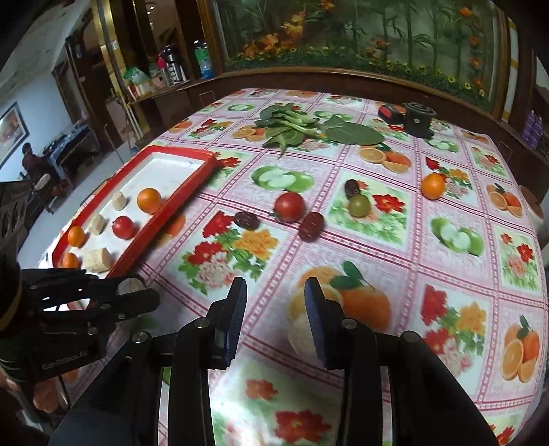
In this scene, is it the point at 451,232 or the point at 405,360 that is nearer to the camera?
the point at 405,360

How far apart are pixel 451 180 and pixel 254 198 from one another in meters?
0.305

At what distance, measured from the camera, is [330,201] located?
0.768ft

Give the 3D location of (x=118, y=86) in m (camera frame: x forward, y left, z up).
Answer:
(1.333, 1.580, 1.457)

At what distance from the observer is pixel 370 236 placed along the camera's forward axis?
20.0 cm

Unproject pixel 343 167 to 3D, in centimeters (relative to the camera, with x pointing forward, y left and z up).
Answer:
(27.0, -9.7, 8.4)

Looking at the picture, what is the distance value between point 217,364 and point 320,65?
1.321 m

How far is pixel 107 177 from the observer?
2039 mm

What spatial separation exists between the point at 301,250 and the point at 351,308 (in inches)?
2.87

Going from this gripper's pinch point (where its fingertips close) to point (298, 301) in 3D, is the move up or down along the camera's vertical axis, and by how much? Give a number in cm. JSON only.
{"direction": "down", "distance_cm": 2.5}

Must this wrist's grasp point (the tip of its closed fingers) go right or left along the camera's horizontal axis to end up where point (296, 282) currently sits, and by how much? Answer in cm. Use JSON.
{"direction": "right", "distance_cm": 2.0}

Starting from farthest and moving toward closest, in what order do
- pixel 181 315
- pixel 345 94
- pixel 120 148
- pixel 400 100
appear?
1. pixel 120 148
2. pixel 345 94
3. pixel 400 100
4. pixel 181 315

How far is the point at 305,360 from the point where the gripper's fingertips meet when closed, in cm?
7.0

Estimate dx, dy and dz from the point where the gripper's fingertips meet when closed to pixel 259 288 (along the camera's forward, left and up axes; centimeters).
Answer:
(5.3, 1.3, -1.6)

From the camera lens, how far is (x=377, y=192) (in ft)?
0.779

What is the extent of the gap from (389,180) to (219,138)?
316mm

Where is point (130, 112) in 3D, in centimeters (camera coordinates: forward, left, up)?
(149.4, 140.5, 115.1)

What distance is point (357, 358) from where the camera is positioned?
0.055m

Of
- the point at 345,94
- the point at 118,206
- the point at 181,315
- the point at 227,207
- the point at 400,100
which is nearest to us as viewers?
the point at 181,315

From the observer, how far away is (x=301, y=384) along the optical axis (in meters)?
0.127

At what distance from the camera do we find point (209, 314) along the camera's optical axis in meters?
0.083

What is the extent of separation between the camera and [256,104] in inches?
18.86

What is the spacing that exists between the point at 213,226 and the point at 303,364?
6.74 inches

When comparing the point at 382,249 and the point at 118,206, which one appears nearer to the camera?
the point at 382,249

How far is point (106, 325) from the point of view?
0.088m

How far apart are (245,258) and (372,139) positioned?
289mm
